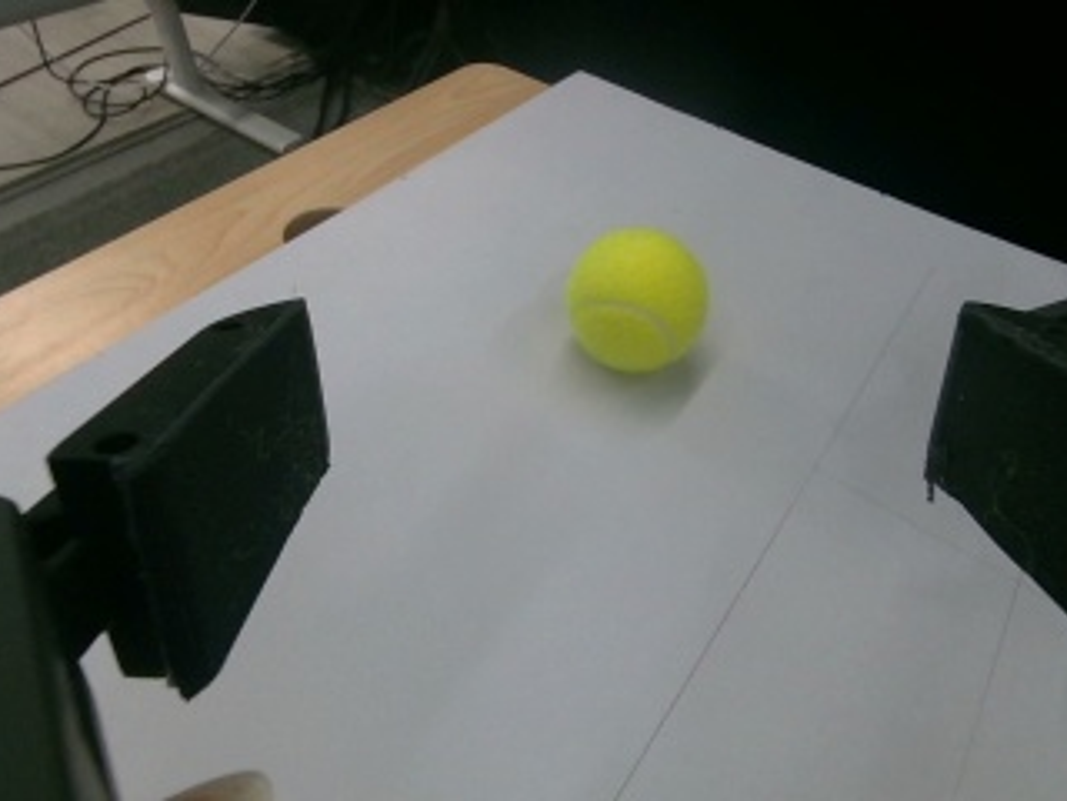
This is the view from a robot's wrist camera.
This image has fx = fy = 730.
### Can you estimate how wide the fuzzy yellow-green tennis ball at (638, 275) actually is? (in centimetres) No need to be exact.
Somewhere near 6 cm.

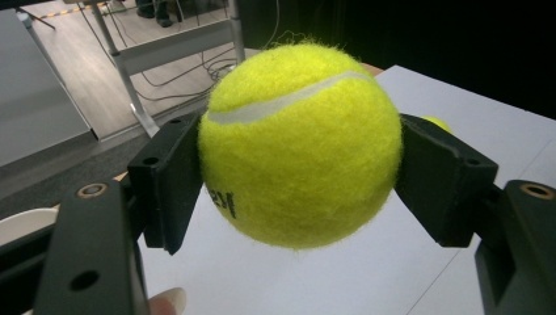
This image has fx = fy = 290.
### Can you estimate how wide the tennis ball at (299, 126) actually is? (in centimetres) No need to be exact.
Somewhere near 7 cm.

